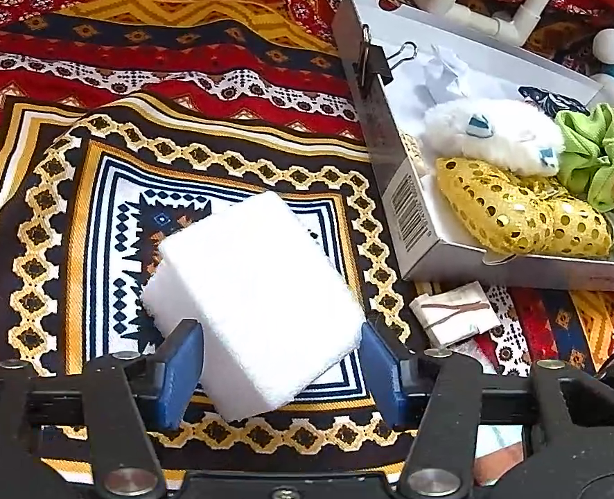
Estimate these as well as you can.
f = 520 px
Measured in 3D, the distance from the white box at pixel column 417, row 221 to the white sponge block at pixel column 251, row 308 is 12.1 centimetres.
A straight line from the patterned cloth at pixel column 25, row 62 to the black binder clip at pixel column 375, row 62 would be 20.0 centimetres long.
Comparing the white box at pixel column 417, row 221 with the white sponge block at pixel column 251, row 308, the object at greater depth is the white box.
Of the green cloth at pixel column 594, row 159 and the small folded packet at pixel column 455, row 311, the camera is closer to the small folded packet.
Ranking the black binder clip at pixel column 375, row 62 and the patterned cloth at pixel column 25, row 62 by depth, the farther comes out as the black binder clip.
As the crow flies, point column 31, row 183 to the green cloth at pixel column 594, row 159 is 31.1 centimetres.
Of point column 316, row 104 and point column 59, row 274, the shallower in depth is point column 59, row 274.
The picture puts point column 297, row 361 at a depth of 14.4 centimetres.
